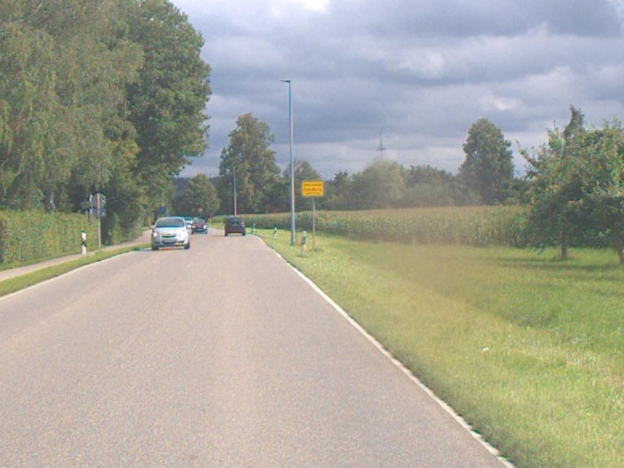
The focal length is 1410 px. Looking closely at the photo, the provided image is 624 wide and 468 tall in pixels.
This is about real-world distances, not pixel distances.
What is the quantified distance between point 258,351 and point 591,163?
35.2 meters

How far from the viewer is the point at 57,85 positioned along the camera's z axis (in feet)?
245

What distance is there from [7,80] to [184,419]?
63.4 meters

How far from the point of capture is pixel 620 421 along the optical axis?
10481 millimetres

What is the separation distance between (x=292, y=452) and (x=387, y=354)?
637cm

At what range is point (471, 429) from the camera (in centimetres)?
1034

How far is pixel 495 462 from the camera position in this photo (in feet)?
29.0

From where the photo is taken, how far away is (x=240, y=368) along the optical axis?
46.0ft

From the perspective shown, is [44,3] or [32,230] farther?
[44,3]

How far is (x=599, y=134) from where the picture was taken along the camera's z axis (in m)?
51.4

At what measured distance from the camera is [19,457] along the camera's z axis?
29.0ft

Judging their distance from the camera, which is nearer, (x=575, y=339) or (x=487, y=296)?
(x=575, y=339)

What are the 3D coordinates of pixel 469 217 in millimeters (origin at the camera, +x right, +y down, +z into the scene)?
(8488, -863, 76095)

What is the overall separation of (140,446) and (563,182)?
43670 mm

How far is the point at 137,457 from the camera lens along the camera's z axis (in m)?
8.97

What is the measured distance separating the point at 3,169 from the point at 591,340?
51786mm

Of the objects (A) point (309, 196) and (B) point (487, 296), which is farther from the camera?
(A) point (309, 196)

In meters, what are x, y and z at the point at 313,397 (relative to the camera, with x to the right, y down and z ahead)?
(0.02, 1.31, 11.87)

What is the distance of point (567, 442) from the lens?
8799mm

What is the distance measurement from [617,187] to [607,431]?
39628 mm

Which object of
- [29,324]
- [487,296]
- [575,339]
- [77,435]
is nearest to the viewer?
[77,435]

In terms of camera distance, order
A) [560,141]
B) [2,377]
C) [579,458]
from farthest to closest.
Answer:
[560,141], [2,377], [579,458]

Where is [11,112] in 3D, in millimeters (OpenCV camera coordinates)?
(-14703, -5654, 68370)
